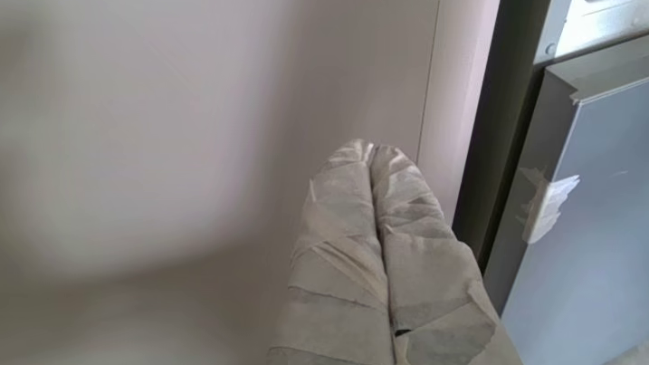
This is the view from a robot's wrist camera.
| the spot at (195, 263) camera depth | 56.5 cm. |
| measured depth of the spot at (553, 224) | 67.0 cm. |
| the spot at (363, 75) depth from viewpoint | 51.3 cm. |
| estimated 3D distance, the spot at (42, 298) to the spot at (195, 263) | 13.5 cm. |
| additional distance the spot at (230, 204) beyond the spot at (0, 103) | 15.5 cm. |
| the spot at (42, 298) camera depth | 50.4 cm. |
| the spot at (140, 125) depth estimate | 43.9 cm. |
